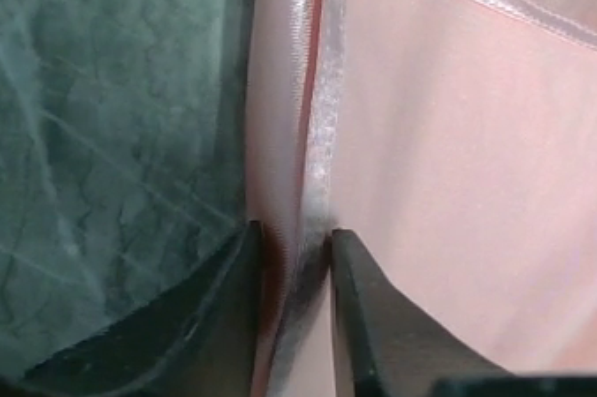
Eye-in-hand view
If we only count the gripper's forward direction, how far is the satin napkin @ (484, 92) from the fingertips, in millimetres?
55 millimetres
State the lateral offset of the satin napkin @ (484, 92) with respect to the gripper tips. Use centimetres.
Right: 5 centimetres
